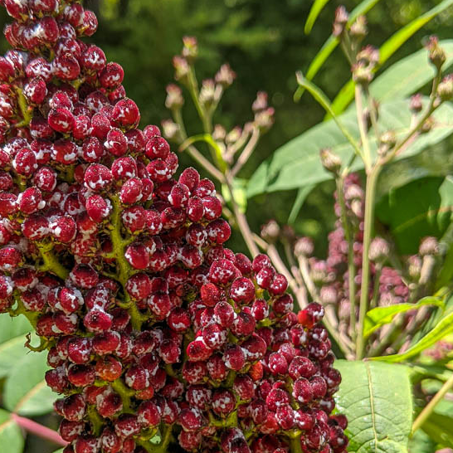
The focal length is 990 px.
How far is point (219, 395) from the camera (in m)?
0.25
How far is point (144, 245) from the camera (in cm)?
24.3
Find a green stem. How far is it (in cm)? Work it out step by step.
Position in the image: (365, 255)
Endpoints: (358, 359), (377, 162)
Size in the image = sqrt((377 - 358)**2 + (359 - 162)**2) = 198 px
Actual size ~ 6.2 cm
Distance = focal length * actual size / size in the image = 990 * 6.2 / 198 = 31.0 cm
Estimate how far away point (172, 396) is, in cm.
25.3
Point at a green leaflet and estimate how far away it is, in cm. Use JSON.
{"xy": [329, 136], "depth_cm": 36.3}
